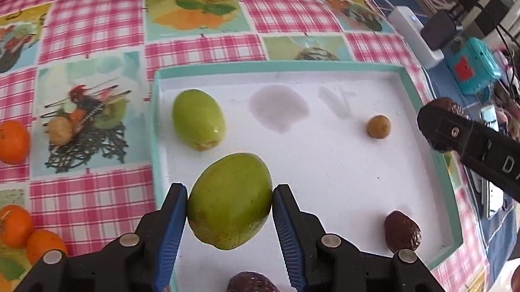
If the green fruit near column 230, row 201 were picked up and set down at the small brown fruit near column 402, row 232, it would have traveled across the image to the right.
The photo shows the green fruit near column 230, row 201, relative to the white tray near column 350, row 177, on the left.
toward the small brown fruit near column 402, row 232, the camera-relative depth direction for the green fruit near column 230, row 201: farther
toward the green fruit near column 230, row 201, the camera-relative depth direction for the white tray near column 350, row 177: closer
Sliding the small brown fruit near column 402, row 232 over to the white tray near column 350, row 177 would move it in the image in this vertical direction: up.
